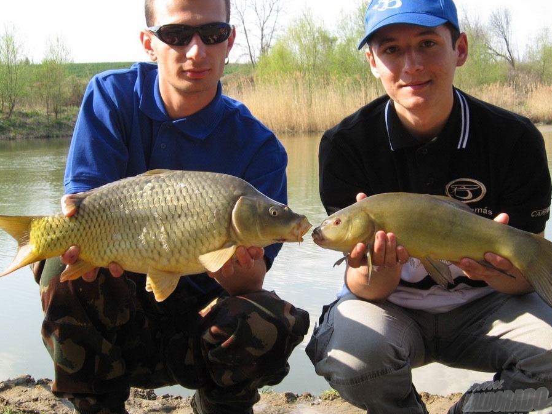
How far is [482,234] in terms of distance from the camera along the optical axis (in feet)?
4.74

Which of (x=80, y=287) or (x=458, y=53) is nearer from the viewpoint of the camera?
(x=80, y=287)

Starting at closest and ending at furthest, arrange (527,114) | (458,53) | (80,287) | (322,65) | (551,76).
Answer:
(80,287) < (458,53) < (527,114) < (322,65) < (551,76)

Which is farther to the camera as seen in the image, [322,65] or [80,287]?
[322,65]

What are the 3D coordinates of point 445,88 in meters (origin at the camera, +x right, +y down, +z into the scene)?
(0.45, -0.31, 1.69)

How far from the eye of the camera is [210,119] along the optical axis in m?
1.82

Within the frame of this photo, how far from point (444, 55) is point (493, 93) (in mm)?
12542

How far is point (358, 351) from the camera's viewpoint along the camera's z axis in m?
1.51

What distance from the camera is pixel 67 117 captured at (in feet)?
73.5

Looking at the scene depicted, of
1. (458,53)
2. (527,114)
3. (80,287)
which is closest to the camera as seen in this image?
(80,287)

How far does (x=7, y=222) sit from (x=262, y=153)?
70cm

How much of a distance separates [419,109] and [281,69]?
18637mm

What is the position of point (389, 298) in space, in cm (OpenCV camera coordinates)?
(30, 24, 170)

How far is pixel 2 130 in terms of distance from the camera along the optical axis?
19.0m

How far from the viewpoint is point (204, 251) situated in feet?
4.62

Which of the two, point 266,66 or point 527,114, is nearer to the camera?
point 527,114

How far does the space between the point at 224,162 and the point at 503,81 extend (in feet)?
74.8

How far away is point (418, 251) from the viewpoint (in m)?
1.49

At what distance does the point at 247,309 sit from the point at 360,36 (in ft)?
59.6

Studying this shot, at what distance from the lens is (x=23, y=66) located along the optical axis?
25.0m

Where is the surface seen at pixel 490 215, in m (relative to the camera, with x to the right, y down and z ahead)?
(0.57, 0.02, 1.69)

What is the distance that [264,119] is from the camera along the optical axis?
10.8 metres

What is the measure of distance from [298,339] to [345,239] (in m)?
0.31
